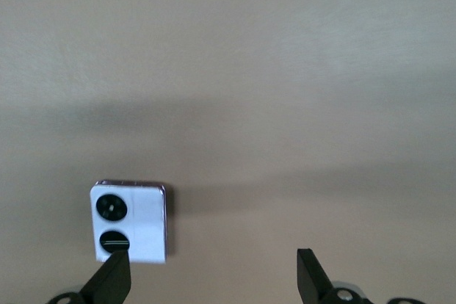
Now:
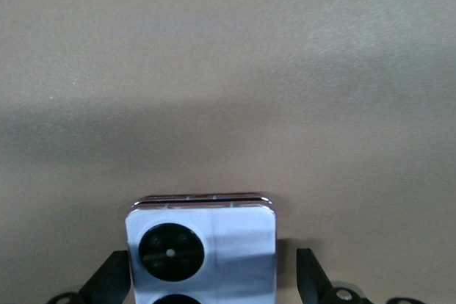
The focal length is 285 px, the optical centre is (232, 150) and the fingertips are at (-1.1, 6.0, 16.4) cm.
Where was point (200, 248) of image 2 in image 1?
[125, 206]
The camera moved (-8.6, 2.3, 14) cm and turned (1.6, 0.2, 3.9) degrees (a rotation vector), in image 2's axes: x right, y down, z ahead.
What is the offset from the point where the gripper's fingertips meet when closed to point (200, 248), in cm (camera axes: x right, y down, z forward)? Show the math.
In image 1: (125, 206)
Lens distortion: small
Corrected for the turn = (125, 206) rotated by (-1.6, -0.2, -3.9) degrees = (128, 222)
Shift in x = 128 - 200 = -72 px
Pixels from centre = 128 - 232 = -104 px
Depth = (focal length · move right - pixels from centre · move ahead) / shift = (285 · (-8.6) - (-104) · 14) / (-72) = (-2451 - (-1456)) / (-72) = -995 / (-72) = 13.8 cm
Right of the camera = (x - centre x) · depth / focal length = (200 - 232) · 13.8 / 285 = -1.5 cm
Down from the camera = (y - centre y) · depth / focal length = (248 - 150) · 13.8 / 285 = 4.7 cm
Offset = (right, down, depth) - fingertips = (-1.5, 4.7, 13.8) - (-1.1, 6.0, 16.4) = (-0.4, -1.3, -2.6) cm
Between the fingers? maybe
